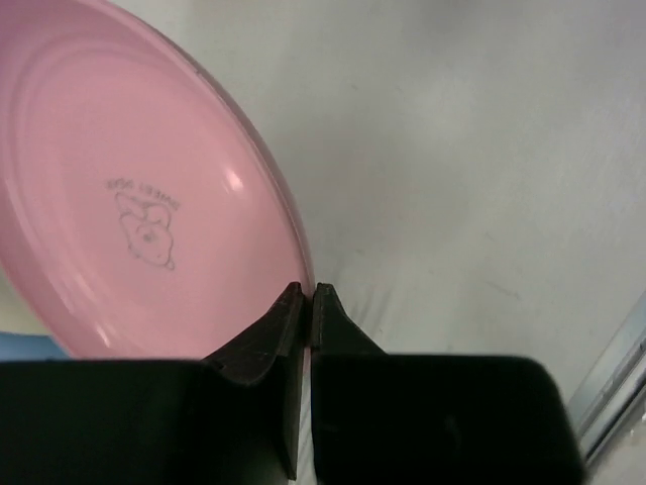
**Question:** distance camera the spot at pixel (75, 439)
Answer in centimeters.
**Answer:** 3.0 centimeters.

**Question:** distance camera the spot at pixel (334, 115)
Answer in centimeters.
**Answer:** 33.8 centimeters.

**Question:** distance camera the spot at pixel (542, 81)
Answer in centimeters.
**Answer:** 27.4 centimeters.

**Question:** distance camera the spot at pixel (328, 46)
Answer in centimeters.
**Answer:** 32.7 centimeters.

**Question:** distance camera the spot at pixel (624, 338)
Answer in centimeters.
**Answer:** 29.0 centimeters.

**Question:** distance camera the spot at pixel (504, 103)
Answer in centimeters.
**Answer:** 28.7 centimeters.

